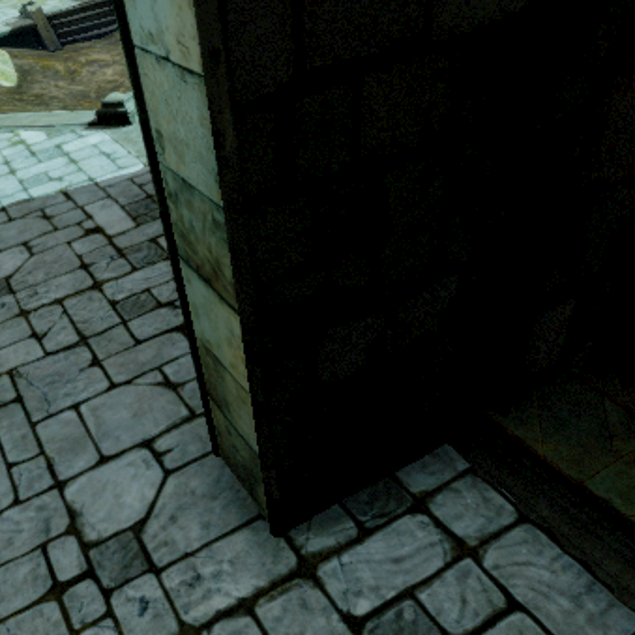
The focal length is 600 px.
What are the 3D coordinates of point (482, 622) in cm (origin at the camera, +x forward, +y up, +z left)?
(364, -187, -97)

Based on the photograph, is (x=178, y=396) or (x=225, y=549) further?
(x=178, y=396)

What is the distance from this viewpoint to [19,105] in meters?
14.5

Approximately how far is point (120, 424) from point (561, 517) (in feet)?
11.3

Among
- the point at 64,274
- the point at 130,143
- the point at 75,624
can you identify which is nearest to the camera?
the point at 75,624

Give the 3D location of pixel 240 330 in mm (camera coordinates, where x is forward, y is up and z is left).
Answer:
(3144, -83, 423)

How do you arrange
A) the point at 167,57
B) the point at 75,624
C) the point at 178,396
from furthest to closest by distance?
the point at 178,396
the point at 75,624
the point at 167,57

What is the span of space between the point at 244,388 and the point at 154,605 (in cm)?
164

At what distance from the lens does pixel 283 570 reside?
3888 millimetres

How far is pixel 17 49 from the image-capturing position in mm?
19071

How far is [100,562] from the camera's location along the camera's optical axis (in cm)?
391

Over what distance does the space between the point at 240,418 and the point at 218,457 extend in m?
1.08

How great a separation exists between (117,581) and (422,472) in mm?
2360

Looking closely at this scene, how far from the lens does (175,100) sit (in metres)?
2.73

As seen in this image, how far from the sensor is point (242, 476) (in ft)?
14.2

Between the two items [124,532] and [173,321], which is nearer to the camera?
[124,532]

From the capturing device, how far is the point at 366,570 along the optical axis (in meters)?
3.90

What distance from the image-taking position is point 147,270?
7006 millimetres

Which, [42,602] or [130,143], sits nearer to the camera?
[42,602]

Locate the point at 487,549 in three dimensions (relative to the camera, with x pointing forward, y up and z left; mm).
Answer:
(4036, -1556, -1094)

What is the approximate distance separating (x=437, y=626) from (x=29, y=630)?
2.62 metres

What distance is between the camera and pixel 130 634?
350 cm

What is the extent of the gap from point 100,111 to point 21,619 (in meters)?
9.54
